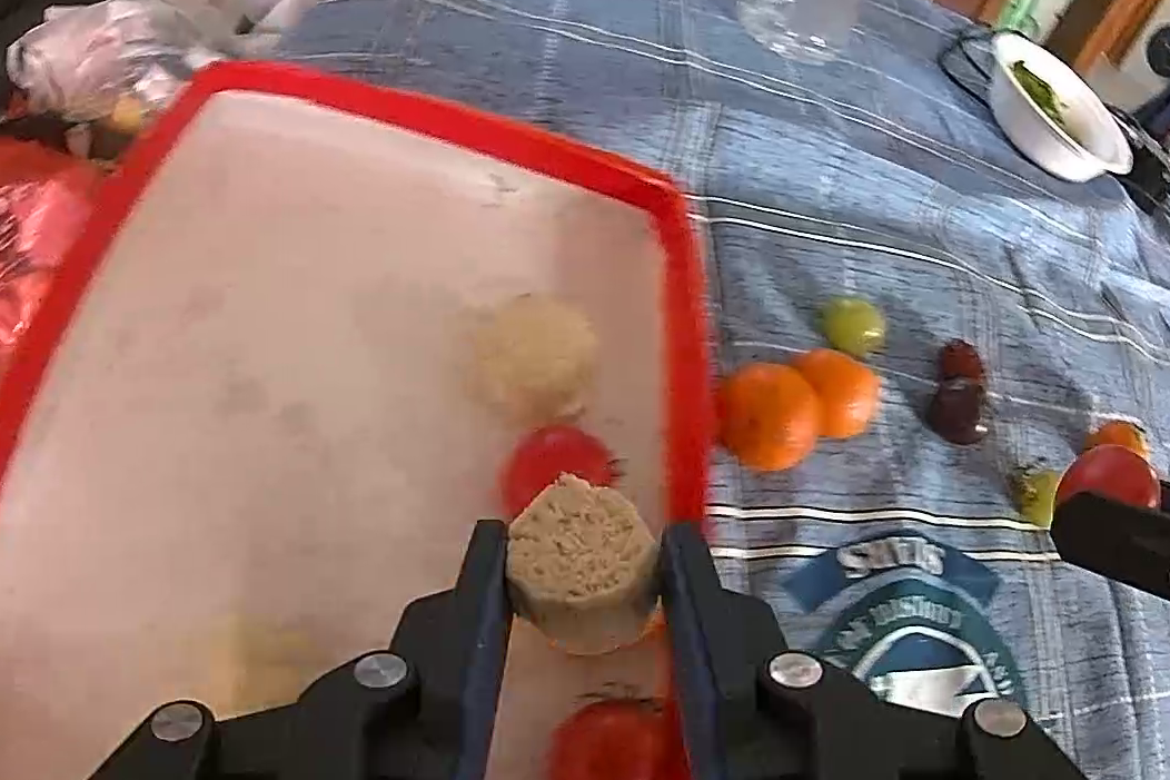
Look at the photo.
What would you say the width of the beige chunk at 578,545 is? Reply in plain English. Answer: Around 1 in, I'd say.
